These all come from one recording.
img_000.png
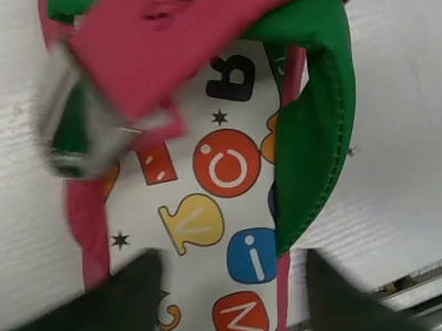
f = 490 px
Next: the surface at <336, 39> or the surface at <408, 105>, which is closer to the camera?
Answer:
surface at <336, 39>
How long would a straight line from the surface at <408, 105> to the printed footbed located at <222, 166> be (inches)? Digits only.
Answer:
4.5
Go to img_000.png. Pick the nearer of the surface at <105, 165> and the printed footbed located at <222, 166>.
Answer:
surface at <105, 165>
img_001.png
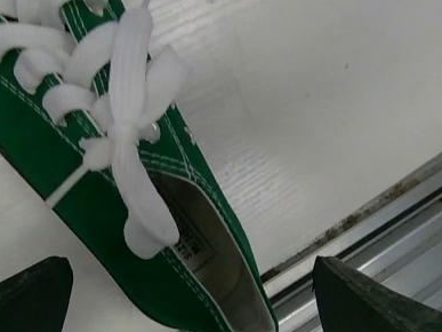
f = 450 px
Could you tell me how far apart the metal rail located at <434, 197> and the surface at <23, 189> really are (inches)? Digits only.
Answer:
9.9
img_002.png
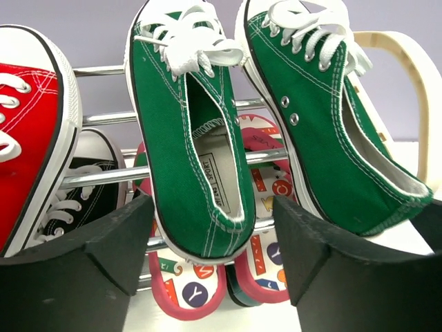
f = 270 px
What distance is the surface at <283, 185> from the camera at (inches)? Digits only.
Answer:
14.3
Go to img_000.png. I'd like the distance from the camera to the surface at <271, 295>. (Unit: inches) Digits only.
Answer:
7.0
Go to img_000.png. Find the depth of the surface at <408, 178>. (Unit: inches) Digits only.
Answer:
9.4
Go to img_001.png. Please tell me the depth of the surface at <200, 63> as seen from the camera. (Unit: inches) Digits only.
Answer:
9.4
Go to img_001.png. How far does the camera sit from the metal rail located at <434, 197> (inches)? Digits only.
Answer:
11.7
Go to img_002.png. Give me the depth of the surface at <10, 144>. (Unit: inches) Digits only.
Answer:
5.6
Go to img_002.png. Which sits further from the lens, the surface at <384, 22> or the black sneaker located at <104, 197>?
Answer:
surface at <384, 22>
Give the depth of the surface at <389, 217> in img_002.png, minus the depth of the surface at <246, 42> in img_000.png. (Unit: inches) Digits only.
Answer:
-1.3
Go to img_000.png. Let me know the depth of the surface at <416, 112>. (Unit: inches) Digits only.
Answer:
9.4
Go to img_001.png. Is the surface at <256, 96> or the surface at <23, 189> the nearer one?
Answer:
surface at <23, 189>
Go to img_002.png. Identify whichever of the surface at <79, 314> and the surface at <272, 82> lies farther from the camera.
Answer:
surface at <272, 82>
